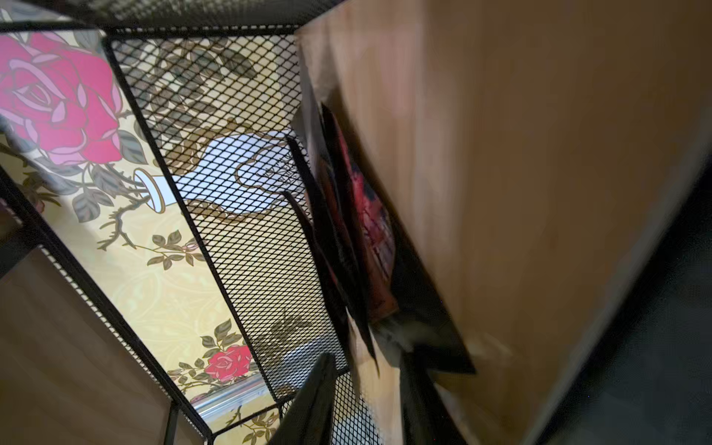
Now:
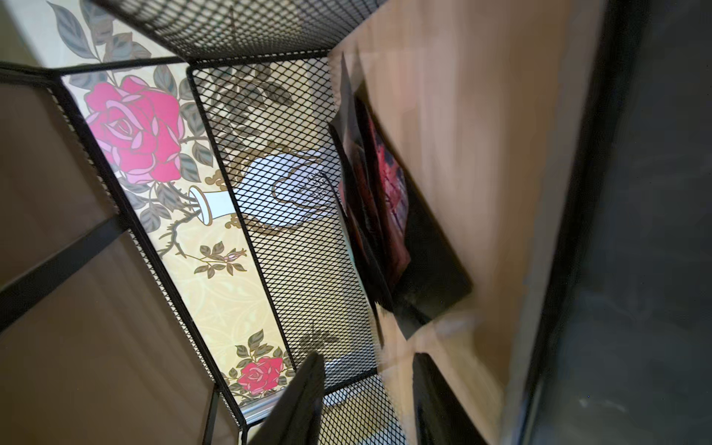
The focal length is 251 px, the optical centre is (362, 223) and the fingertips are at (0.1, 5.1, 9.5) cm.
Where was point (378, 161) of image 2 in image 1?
[354, 189]
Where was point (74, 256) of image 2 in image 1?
out of view
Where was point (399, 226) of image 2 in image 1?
[384, 270]
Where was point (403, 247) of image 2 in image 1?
[388, 291]
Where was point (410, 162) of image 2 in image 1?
[397, 197]
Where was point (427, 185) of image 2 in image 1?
[418, 232]
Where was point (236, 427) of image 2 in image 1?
[199, 439]
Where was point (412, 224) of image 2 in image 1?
[400, 274]
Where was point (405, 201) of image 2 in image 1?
[390, 245]
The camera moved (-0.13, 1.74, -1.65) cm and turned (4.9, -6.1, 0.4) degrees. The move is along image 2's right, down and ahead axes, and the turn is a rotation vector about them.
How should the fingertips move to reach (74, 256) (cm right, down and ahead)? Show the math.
In image 1: out of view, so can't triangulate
Estimated depth ≈ 11.8 cm
Right of the camera ≈ -13.6 cm
Down from the camera ≈ 1.4 cm
Offset = (right, down, depth) - fingertips = (-13.6, 1.4, 11.8) - (0.1, 5.1, 9.5) = (-13.7, -3.7, 2.3) cm
Between the fingers? no
